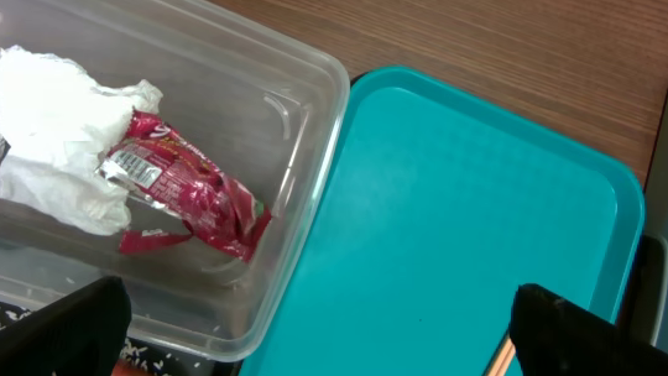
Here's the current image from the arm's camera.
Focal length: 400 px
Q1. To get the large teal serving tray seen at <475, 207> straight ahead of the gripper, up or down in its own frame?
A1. Down.

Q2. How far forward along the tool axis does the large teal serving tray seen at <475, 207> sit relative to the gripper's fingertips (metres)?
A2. Approximately 0.230 metres.

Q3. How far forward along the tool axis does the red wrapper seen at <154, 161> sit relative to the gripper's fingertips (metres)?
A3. Approximately 0.152 metres.

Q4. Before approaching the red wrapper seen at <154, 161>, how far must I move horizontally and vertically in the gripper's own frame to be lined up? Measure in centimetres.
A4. 10.4 centimetres left; 4.0 centimetres down.

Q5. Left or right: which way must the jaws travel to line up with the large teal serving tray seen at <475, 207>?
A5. Right.

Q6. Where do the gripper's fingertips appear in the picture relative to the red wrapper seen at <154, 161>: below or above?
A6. Below.

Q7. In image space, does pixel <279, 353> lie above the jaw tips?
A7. No.

